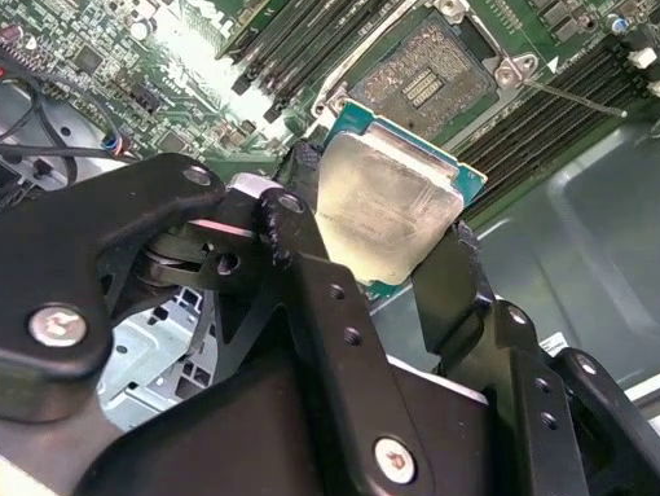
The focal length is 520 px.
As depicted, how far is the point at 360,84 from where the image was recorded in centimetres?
26.2

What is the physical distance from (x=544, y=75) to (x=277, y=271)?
0.223 meters

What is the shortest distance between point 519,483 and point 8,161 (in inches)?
13.12

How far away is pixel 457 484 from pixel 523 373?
3.0 centimetres

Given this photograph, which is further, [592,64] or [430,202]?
[592,64]

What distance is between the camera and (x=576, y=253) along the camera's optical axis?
0.800 feet

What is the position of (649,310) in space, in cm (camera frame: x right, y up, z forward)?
(12.6, -2.4, 19.8)

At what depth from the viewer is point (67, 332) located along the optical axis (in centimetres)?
6.1

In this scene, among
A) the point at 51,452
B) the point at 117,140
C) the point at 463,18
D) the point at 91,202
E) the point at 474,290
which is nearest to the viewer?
the point at 51,452

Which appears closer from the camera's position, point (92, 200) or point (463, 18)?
point (92, 200)

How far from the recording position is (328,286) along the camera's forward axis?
0.087 meters

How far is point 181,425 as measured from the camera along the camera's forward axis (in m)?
0.062

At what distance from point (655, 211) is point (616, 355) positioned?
76 mm

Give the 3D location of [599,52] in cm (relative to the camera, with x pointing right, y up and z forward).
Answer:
(13.4, 9.7, 24.8)

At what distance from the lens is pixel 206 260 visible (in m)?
0.105

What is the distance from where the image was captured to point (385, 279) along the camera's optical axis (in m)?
0.159

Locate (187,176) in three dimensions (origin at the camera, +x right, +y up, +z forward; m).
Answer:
(-0.029, 0.014, 0.103)

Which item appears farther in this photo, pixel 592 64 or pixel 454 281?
pixel 592 64

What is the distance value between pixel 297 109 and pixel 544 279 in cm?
15.4

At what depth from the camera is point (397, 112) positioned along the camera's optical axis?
0.269m

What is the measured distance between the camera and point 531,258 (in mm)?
265

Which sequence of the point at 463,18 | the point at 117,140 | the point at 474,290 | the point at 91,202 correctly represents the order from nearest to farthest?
the point at 91,202
the point at 474,290
the point at 463,18
the point at 117,140
